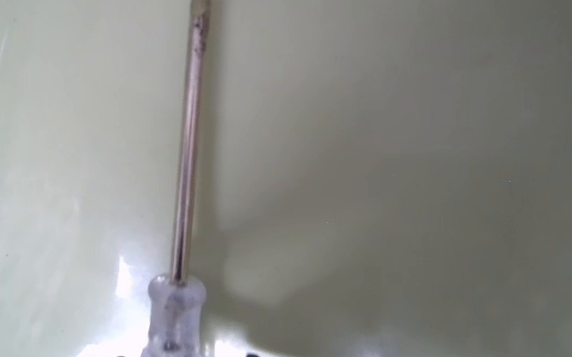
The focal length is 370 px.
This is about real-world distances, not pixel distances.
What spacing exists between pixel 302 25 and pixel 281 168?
0.110ft

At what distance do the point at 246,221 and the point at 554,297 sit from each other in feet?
0.24

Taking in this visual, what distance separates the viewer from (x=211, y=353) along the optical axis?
4.35 inches

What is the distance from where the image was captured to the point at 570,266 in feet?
0.34

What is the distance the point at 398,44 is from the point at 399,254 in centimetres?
4.8

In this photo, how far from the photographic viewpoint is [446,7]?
0.09 m

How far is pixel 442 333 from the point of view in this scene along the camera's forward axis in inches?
4.21

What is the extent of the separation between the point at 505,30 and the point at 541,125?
0.02 m

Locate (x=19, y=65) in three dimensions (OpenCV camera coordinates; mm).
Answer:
(-80, -32, 96)

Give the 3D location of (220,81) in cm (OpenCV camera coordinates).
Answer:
(-1.8, -2.4, 9.6)

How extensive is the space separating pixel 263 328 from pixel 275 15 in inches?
3.14

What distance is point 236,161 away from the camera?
10.0cm

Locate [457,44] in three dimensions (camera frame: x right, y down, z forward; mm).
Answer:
(36, -28, 94)

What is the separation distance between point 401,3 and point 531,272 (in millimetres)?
65

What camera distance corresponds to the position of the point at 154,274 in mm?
106

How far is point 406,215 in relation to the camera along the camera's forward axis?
4.00 inches

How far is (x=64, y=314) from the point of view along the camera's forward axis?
11.0 cm

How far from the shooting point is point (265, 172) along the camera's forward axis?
100mm
